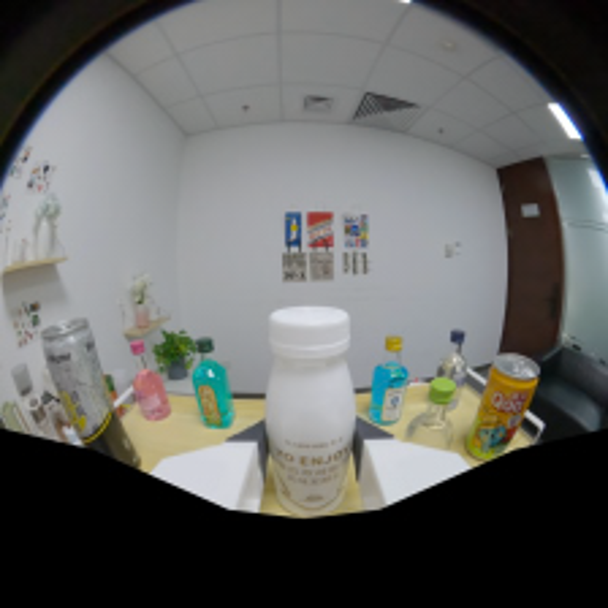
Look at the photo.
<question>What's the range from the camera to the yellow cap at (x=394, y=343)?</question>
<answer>0.222m.</answer>
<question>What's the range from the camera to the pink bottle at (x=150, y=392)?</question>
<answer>0.218m.</answer>
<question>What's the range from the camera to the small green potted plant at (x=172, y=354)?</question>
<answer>1.217m.</answer>
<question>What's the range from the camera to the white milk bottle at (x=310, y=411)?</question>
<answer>0.101m.</answer>
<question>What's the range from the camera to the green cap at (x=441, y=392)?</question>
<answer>0.123m.</answer>
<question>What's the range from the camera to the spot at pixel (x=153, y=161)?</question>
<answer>1.206m.</answer>
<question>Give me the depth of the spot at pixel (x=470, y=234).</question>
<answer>1.930m.</answer>
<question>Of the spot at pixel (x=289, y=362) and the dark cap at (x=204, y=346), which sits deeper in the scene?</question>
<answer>The dark cap at (x=204, y=346).</answer>
